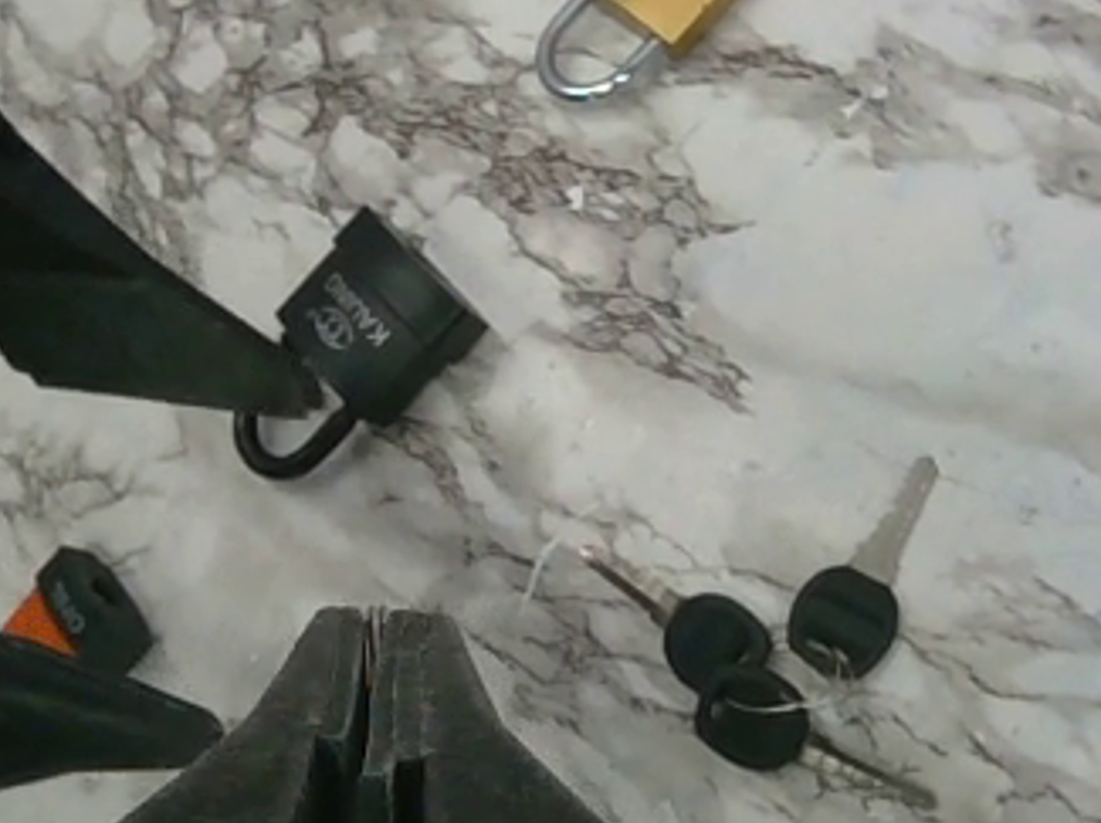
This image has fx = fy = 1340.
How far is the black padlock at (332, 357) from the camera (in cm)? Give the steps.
True span ≈ 5.1 cm
Opposite edges: (283, 308), (393, 418)
Span in pixels = √((393 - 283)² + (418 - 308)²) = 156 px
Depth = focal length · true span / span in pixels = 1340 · 5.1 / 156 = 43.8 cm
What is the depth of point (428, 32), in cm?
46.5
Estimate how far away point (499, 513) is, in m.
0.404
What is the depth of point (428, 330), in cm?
40.3
